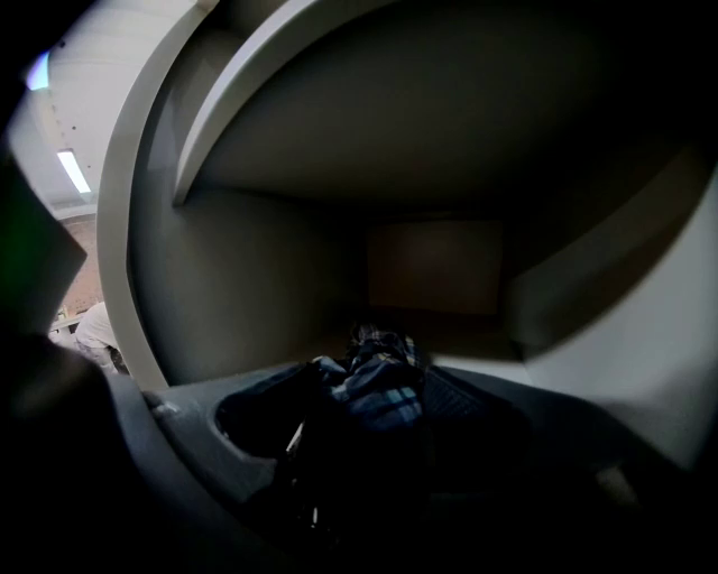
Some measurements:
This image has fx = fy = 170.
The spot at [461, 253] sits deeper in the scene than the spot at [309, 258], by 77 mm.
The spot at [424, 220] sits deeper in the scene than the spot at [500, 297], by 77 mm.
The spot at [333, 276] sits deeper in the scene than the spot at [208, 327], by 188 mm.
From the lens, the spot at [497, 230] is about 281 mm away.
